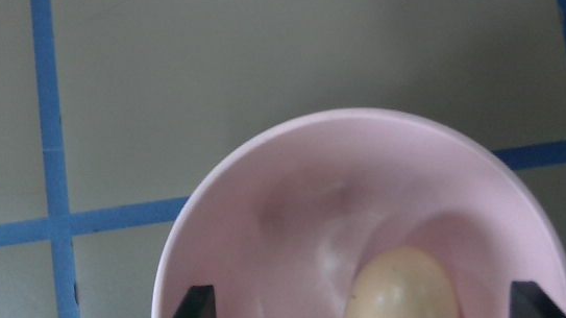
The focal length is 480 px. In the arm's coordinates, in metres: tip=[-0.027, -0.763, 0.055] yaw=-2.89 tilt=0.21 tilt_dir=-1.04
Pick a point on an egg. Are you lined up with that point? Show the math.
Egg: pixel (401, 313)
Spot straight below the gripper: (356, 276)
Gap right in the picture ≈ 0.016 m
Gap up in the picture ≈ -0.011 m
Picture right, in the arm's axes = (cos(yaw), sin(yaw)) = (cos(-2.89), sin(-2.89)) = (-0.969, -0.249)
Picture up, in the arm's axes = (-sin(yaw), cos(yaw)) = (0.249, -0.969)
Move = gap right × picture right + gap up × picture up = 0.016 × (-0.969, -0.249) + (-0.011) × (0.249, -0.969) = (-0.018, 0.007) m
Target = tip + move = (-0.027, -0.763) + (-0.018, 0.007) = (-0.045, -0.756) m
Length of the move = √((-0.018)² + 0.007²) = 0.019 m
Lined up (within 0.02 m)? 0.019 < 0.02, so yes
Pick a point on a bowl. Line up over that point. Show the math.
Bowl: pixel (298, 184)
Spot straight below the gripper: (356, 276)
Gap right in the picture ≈ -0.023 m
Gap up in the picture ≈ 0.036 m
Picture right, in the arm's axes = (cos(yaw), sin(yaw)) = (cos(-2.89), sin(-2.89)) = (-0.969, -0.249)
Picture up, in the arm's axes = (-sin(yaw), cos(yaw)) = (0.249, -0.969)
Move = gap right × picture right + gap up × picture up = -0.023 × (-0.969, -0.249) + 0.036 × (0.249, -0.969) = (0.031, -0.029) m
Target = tip + move = (-0.027, -0.763) + (0.031, -0.029) = (0.004, -0.792) m
Length of the move = √(0.031² + (-0.029)²) = 0.042 m
Lined up before the move (within 0.02 m)? 0.042 ≥ 0.02, so no
